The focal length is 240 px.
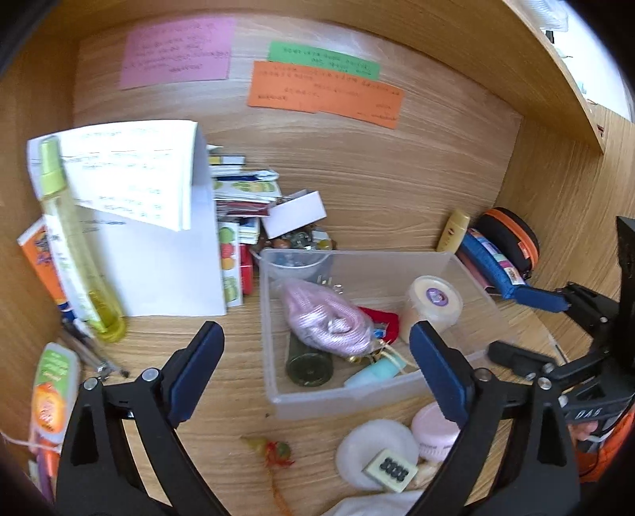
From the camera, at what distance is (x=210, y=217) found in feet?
0.619

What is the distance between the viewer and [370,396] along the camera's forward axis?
0.172 metres

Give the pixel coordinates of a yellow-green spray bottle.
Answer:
(76, 254)

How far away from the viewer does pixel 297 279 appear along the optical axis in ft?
0.938

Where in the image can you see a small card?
(393, 470)

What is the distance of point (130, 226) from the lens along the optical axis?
174 millimetres

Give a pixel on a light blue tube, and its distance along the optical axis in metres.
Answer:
(373, 371), 0.214 metres

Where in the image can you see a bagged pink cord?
(326,322)

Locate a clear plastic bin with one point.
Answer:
[278,381]

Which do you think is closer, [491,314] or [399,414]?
[399,414]

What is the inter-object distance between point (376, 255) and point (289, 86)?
23.4cm

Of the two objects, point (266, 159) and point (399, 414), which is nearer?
point (399, 414)

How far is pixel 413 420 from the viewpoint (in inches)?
6.60

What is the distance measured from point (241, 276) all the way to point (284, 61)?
0.861 ft

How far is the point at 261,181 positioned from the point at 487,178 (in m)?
0.457

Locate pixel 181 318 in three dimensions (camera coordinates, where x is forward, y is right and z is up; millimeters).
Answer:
(244, -158, -71)

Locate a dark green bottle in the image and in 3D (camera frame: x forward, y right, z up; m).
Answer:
[310, 365], at (0.184, -0.006, -0.088)

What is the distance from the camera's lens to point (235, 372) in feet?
0.686

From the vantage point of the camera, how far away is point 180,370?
0.069 meters

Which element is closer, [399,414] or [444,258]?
[399,414]

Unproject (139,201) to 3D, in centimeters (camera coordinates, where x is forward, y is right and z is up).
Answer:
(12.7, -11.8, 3.7)

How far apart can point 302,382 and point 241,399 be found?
6.1 centimetres

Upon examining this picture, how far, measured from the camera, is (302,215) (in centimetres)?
27.7
